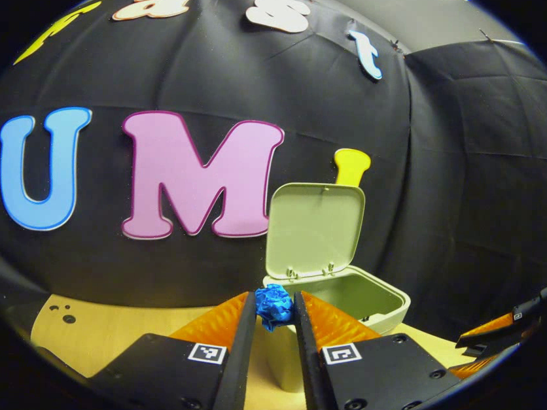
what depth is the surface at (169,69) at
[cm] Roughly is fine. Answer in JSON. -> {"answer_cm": 32}
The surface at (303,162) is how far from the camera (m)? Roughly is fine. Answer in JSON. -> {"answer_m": 0.52}
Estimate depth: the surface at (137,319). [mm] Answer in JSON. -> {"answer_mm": 429}
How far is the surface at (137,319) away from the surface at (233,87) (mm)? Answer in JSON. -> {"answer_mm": 755}
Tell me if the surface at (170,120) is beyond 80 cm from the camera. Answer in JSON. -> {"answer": false}
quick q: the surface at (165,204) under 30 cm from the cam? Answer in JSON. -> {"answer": false}
